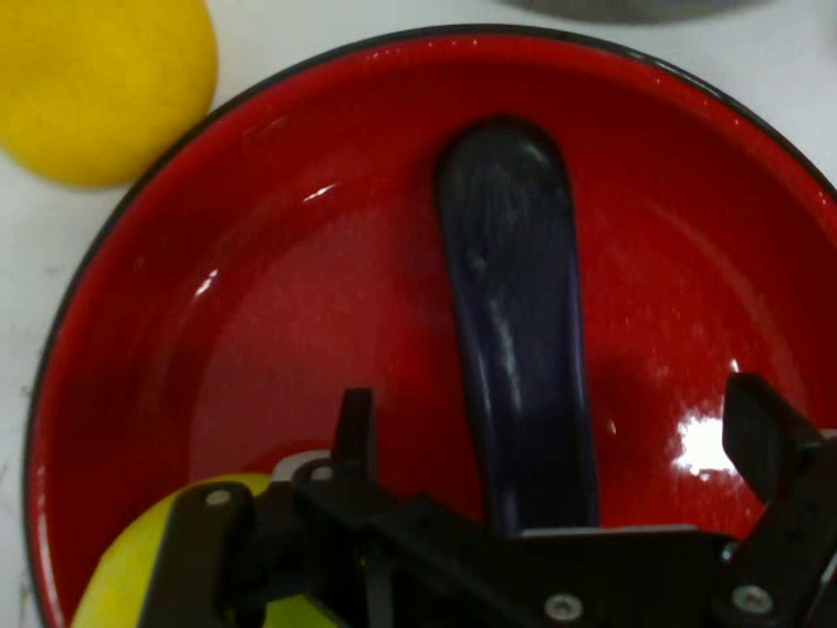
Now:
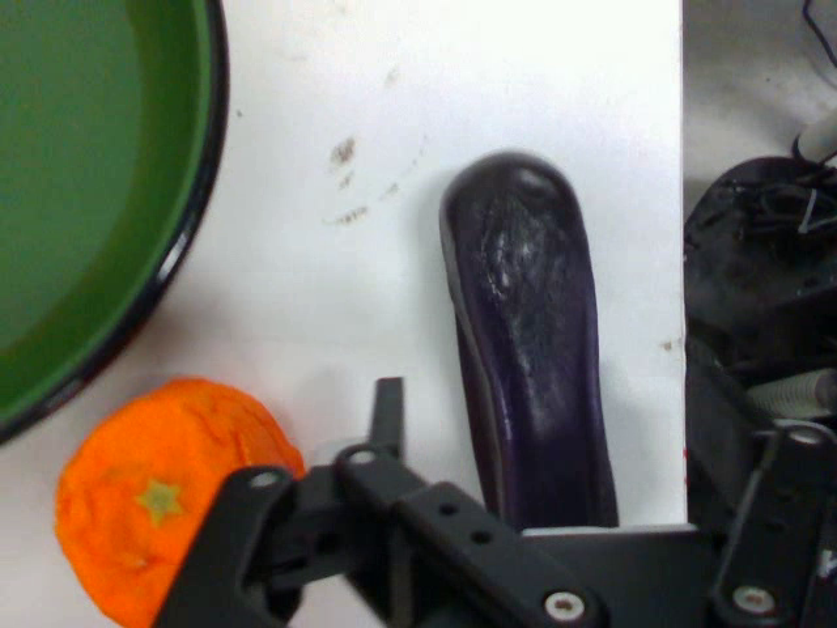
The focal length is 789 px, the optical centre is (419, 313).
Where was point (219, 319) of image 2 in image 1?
out of view
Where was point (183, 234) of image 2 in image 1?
out of view
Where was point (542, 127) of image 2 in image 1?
out of view
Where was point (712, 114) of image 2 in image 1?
out of view
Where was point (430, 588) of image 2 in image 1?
on the gripper
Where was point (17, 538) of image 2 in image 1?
[814, 88]
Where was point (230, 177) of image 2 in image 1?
out of view
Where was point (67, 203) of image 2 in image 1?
out of view
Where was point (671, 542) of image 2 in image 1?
on the gripper
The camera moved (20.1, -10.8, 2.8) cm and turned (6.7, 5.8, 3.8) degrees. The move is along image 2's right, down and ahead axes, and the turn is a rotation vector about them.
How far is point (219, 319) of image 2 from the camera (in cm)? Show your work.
Match in image 1: out of view, so can't triangulate
Depth: about 23.5 cm
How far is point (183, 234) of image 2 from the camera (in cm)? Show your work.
Match in image 1: out of view, so can't triangulate
Depth: about 21.5 cm
